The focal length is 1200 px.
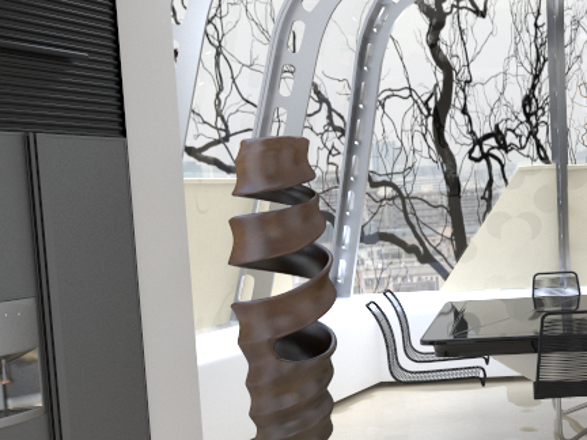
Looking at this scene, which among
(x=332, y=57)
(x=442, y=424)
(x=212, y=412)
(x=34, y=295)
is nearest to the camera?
(x=34, y=295)

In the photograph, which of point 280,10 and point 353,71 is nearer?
point 280,10

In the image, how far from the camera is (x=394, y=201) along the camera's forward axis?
397 inches

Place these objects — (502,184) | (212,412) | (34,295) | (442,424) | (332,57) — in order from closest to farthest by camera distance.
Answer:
(34,295), (212,412), (442,424), (332,57), (502,184)

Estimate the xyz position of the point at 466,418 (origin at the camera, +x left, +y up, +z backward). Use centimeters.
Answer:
(-118, -136, -811)

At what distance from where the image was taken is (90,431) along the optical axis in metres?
4.40

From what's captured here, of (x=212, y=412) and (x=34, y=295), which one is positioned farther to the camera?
(x=212, y=412)

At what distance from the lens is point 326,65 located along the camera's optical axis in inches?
363

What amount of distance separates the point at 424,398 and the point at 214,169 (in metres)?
2.53

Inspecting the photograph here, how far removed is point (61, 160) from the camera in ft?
14.3

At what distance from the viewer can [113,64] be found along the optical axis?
472 centimetres

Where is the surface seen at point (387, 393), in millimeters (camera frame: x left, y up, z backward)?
(-747, -1377, -9505)

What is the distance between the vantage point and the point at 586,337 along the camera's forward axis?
5975 mm

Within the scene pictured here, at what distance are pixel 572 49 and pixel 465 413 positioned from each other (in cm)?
310

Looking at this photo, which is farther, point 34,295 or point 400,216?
point 400,216

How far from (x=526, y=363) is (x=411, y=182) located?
3566mm

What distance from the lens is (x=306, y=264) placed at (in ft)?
19.1

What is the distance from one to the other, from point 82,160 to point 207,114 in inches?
130

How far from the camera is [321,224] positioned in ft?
18.2

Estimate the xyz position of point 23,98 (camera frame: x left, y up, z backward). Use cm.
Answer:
(90, 40, -422)

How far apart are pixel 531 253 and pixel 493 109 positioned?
4.10 feet

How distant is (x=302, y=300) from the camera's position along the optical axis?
544 cm

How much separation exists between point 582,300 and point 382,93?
263 centimetres
